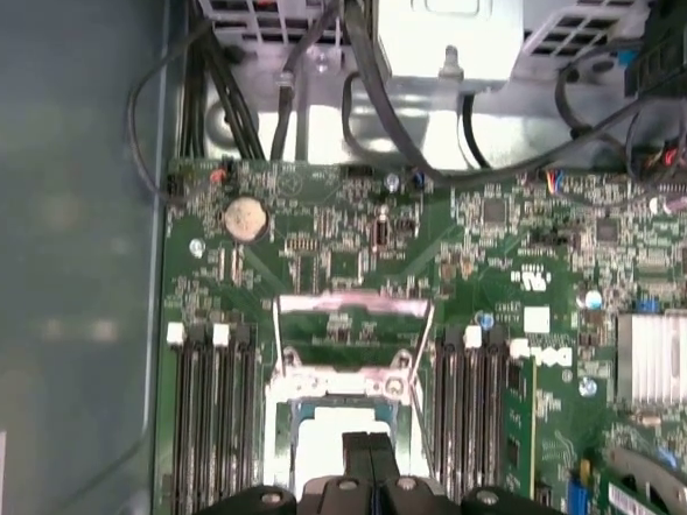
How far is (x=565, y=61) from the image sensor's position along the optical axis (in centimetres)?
24.5

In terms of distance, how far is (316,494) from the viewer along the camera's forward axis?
0.104 m

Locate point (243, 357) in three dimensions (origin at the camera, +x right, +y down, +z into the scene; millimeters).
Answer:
(-48, 47, 220)

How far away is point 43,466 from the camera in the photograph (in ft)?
0.456

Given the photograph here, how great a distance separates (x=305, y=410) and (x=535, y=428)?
11.4 cm

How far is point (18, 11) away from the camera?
12.4 centimetres

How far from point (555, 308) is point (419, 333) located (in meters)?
0.070

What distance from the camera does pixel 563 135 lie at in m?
0.248

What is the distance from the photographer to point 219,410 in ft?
0.719

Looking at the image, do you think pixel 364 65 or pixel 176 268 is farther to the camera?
pixel 176 268

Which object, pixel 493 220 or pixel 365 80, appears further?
pixel 493 220

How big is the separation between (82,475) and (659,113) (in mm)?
315

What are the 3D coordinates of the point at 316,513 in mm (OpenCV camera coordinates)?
(-6, 53, 95)

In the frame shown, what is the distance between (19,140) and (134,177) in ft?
0.234

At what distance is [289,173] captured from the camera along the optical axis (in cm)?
22.9

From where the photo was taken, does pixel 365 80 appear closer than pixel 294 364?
Yes

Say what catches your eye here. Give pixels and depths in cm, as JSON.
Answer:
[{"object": "load plate", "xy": [348, 304], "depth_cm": 22.6}]

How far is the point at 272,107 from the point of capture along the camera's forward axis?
0.813 ft
